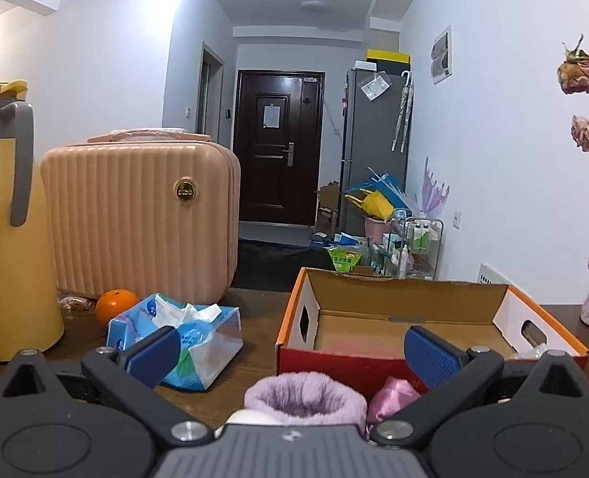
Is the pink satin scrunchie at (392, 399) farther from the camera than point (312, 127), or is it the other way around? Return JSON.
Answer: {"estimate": "point (312, 127)"}
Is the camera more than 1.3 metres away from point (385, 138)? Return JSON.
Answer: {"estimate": true}
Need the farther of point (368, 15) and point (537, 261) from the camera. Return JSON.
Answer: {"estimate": "point (368, 15)"}
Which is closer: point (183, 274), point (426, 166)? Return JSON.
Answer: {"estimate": "point (183, 274)"}
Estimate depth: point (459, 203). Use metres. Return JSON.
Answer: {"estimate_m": 1.74}
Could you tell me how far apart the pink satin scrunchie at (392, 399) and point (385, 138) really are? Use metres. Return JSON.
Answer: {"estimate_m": 2.89}
